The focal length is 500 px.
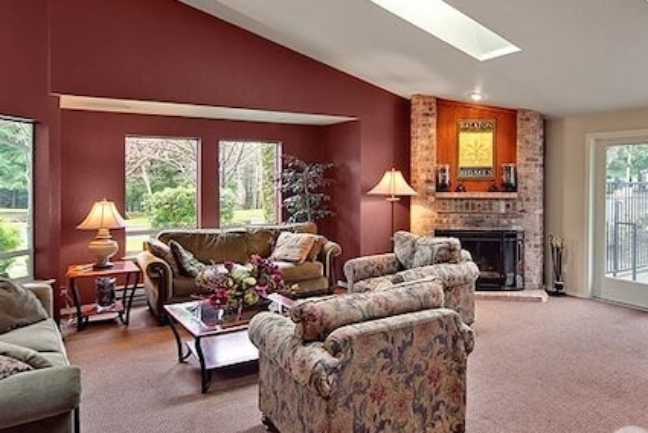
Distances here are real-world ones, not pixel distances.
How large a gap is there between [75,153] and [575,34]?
5.33 meters

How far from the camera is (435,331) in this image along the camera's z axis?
8.61 feet

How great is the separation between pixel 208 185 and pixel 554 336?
15.0 feet

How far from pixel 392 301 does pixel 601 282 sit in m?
4.46

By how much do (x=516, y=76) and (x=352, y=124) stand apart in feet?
8.08

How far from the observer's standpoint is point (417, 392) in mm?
2594

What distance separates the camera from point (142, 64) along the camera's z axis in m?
5.42

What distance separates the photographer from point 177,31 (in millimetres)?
5584

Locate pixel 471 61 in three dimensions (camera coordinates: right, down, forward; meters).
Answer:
(1.50, -1.57, 4.87)

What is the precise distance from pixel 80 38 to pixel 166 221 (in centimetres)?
242

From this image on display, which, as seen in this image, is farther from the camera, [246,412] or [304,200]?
[304,200]

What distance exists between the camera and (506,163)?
21.0 ft

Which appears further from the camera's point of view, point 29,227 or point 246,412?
point 29,227

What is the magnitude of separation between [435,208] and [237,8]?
346 centimetres

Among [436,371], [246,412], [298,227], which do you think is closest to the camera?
[436,371]

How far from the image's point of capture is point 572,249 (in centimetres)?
607

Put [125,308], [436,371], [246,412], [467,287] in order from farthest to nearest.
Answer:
1. [125,308]
2. [467,287]
3. [246,412]
4. [436,371]

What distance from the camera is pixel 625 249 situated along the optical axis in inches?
219

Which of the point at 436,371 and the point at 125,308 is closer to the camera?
the point at 436,371

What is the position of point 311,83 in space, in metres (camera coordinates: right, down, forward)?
(-0.14, -1.70, 6.35)

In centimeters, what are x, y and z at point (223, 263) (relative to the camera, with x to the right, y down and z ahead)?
(-113, 53, 601)

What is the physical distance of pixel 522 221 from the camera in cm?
627

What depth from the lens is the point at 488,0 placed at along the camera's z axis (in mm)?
3555
